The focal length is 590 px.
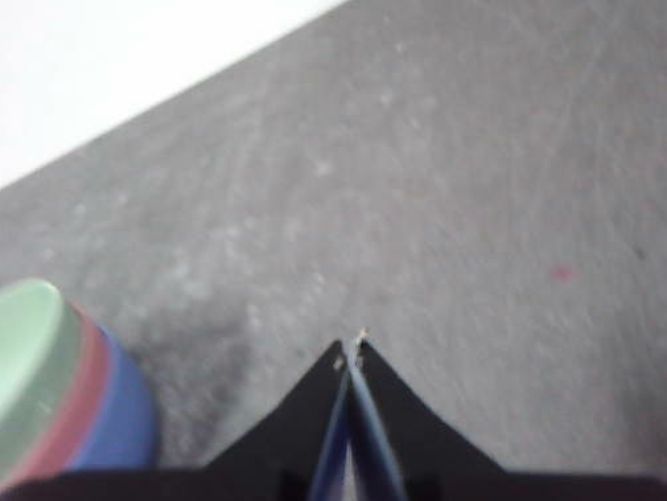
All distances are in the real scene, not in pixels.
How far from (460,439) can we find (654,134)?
12.15 inches

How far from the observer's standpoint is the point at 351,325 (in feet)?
1.178

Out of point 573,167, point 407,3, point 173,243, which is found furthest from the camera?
point 407,3

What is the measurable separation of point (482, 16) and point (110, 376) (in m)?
0.428

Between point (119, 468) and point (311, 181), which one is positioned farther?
point (311, 181)

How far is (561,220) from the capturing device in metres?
0.327

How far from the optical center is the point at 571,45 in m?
0.430

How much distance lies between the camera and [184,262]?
0.511 m

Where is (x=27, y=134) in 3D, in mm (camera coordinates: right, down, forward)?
(-451, -172, 893)

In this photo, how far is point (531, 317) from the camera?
29.7 centimetres

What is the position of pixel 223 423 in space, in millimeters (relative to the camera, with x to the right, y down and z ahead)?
(-65, 104, 361)

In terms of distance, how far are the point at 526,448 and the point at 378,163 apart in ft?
0.846

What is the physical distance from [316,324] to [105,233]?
14.00 inches

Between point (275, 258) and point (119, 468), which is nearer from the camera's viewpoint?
point (119, 468)

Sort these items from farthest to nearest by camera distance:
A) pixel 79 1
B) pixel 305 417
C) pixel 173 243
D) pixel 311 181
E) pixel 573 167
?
1. pixel 79 1
2. pixel 173 243
3. pixel 311 181
4. pixel 573 167
5. pixel 305 417

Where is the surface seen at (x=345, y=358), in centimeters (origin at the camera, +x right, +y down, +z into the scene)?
(0.2, 2.2, 11.9)

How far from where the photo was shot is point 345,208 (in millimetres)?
443

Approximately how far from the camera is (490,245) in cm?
34.3

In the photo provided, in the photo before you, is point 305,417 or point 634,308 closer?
point 305,417

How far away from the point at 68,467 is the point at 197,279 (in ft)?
0.686

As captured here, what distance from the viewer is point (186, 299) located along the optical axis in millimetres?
471

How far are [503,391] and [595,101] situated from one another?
0.208 metres

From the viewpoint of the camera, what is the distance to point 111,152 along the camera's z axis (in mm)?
807
